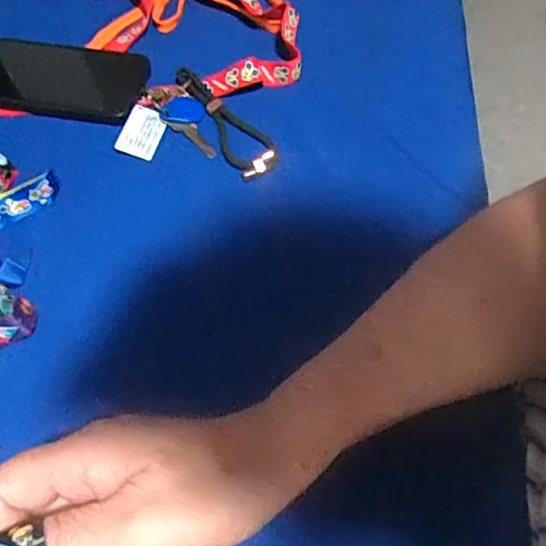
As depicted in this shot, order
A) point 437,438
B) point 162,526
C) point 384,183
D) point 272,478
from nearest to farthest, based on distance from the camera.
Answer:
1. point 162,526
2. point 272,478
3. point 437,438
4. point 384,183

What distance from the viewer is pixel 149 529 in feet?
0.680

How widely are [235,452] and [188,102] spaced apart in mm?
326

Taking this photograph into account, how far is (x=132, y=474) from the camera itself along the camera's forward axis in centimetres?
21.9

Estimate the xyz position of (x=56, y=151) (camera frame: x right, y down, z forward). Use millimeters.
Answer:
(-173, -97, 438)

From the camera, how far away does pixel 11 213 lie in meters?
0.405

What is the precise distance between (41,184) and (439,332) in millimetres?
303

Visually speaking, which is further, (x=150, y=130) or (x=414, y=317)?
(x=150, y=130)

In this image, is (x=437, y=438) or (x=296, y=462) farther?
(x=437, y=438)

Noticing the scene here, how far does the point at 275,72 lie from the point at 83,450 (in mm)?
361

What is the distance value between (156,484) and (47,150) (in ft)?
1.043

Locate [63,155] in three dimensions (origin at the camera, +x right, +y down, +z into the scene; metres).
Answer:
(-0.168, -0.094, 0.437)

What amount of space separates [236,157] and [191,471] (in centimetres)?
27.3

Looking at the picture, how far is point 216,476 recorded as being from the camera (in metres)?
0.220

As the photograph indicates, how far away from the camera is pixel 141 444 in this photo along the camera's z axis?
22.4 centimetres

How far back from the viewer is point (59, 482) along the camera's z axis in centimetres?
22.6

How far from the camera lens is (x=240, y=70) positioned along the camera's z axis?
0.461 meters

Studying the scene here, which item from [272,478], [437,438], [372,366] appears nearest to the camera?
[272,478]

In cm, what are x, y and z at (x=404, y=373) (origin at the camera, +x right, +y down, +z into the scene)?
(6.5, 5.0, 27.2)

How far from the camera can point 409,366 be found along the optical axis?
0.273m

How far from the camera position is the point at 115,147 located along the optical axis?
0.437 m

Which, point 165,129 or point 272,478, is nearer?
point 272,478
